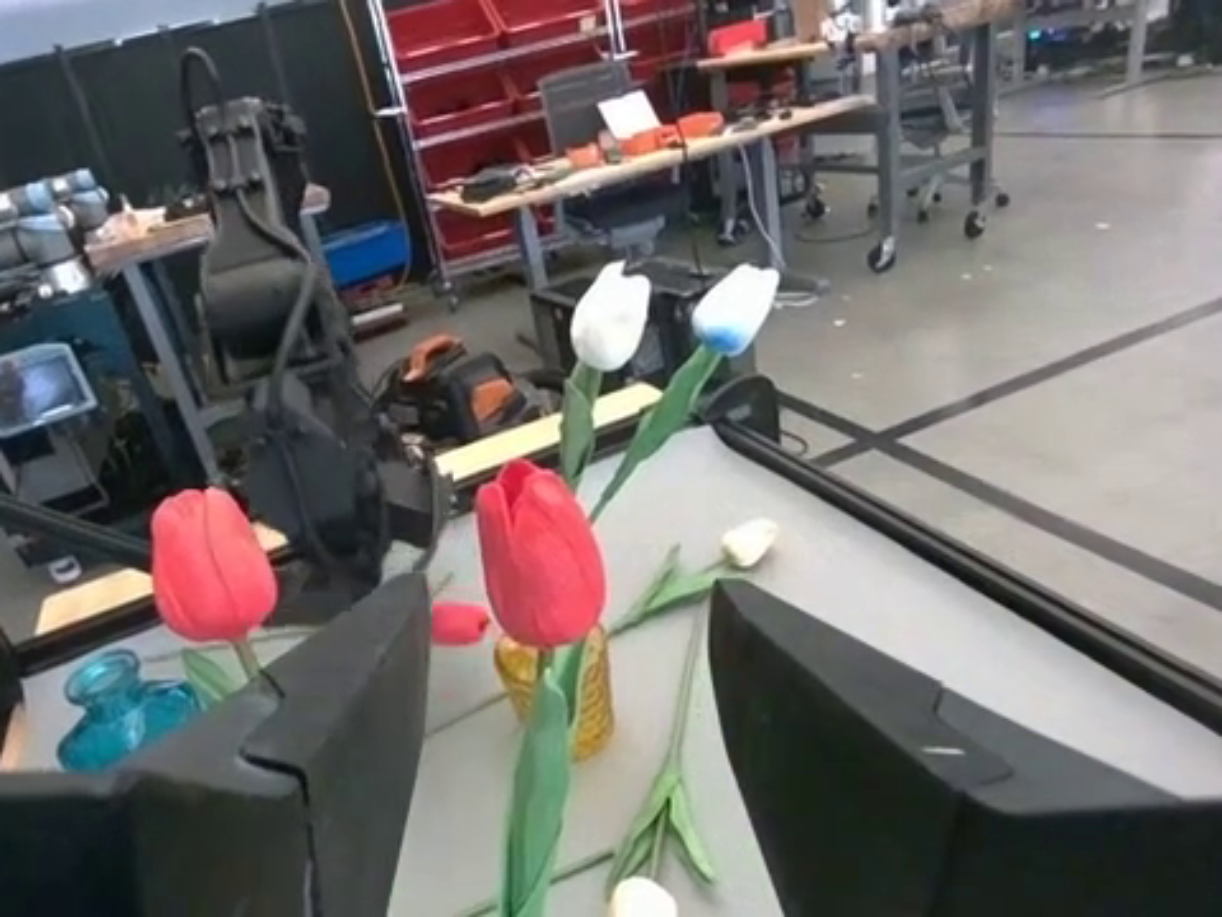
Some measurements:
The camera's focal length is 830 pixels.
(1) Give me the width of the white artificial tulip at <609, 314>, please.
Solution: roughly 1.3 inches
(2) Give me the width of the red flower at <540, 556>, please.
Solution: roughly 1.1 inches
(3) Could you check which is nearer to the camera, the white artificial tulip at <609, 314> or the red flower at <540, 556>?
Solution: the red flower
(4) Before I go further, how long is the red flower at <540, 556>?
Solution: roughly 1.7 inches
